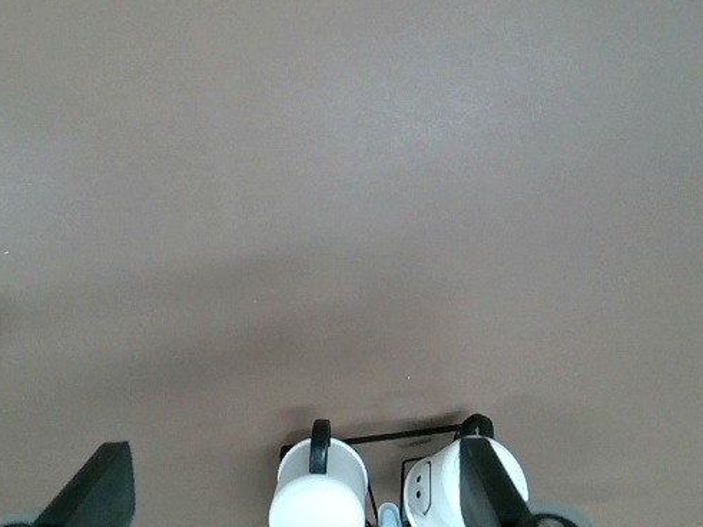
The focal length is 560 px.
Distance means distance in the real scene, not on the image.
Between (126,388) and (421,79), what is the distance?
1.548 ft

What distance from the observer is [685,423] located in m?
0.64

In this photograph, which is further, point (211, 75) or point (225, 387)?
point (225, 387)

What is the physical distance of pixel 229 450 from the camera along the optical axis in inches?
25.15

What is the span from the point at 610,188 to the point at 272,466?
0.49m

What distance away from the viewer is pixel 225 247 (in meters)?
0.60

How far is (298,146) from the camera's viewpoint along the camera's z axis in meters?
0.58

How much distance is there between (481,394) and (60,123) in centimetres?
54.8

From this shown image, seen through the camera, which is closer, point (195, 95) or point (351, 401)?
point (195, 95)

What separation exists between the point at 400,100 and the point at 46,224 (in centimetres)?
40.6

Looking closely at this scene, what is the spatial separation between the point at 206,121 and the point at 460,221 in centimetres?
29.1

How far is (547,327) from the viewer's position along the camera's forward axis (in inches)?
24.40

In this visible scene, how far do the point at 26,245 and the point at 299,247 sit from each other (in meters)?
0.30

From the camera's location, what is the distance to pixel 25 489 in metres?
0.64

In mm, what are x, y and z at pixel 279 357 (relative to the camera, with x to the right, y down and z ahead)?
(-80, 105, 621)

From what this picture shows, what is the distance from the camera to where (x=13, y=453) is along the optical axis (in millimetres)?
635

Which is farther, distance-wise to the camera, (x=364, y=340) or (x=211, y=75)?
(x=364, y=340)

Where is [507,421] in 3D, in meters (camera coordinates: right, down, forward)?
(0.176, 0.179, 0.637)

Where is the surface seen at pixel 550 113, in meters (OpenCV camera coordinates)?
(0.209, -0.157, 0.582)

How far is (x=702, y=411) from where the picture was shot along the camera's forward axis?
638 millimetres

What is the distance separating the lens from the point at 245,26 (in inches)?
22.14
